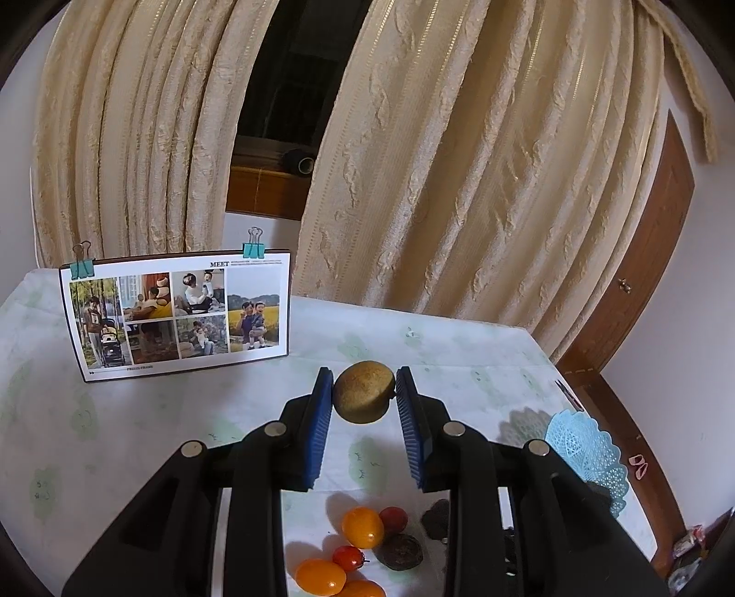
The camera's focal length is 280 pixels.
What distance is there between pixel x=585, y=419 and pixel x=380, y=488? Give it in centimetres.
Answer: 37.5 cm
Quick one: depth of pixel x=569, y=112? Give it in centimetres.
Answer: 53.6 cm
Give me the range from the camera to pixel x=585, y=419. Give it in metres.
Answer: 0.344 m
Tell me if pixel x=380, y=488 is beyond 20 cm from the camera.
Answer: Yes
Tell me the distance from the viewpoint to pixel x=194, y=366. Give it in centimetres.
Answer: 29.6 cm
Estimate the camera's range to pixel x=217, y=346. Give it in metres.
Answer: 0.310 m
